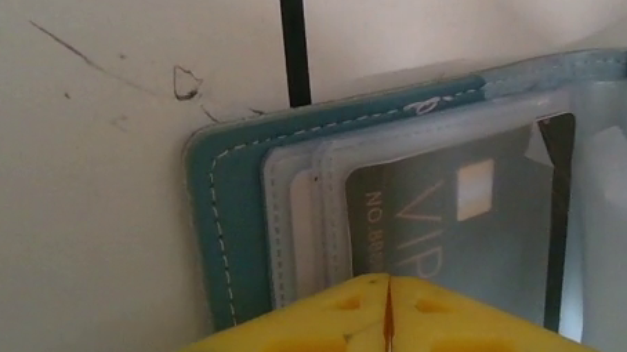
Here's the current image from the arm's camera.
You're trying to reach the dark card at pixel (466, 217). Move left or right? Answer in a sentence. Relative to my fingers, the dark card at pixel (466, 217) is on my right.
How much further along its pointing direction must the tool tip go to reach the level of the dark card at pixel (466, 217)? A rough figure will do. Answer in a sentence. Counting only the direction the gripper points, the dark card at pixel (466, 217) is ahead of the jaw tips by 2 cm.
